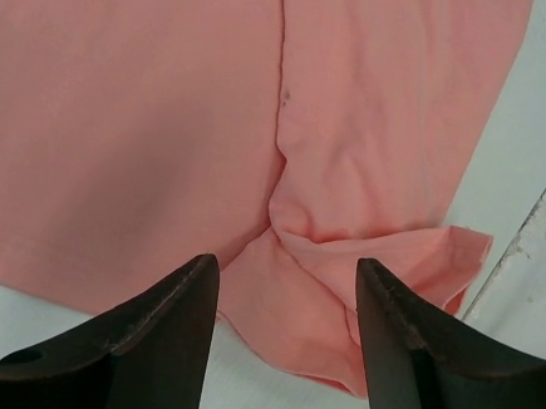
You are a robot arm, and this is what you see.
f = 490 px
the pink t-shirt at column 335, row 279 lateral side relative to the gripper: right
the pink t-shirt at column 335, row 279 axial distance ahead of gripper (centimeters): 7.8
